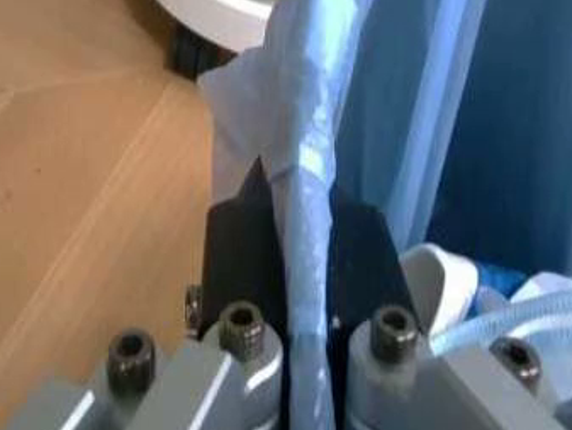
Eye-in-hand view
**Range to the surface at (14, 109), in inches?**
Roughly 22.8 inches from the viewpoint.

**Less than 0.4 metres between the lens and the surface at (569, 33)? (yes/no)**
yes

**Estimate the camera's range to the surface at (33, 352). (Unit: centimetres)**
Its depth is about 47.3 centimetres.

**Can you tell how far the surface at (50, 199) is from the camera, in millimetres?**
Roughly 541 millimetres.

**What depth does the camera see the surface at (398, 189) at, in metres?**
Depth: 0.208 metres.

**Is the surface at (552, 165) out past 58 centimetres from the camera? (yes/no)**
no

